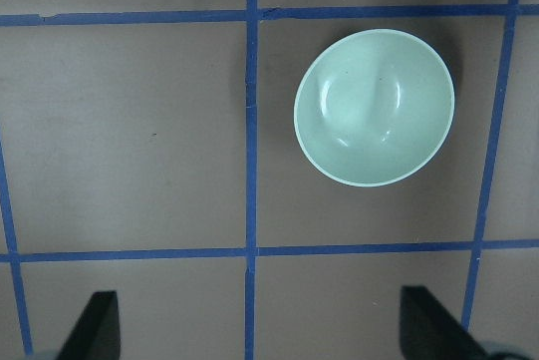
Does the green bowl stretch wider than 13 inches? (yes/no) No
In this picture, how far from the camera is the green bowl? 17.4 inches
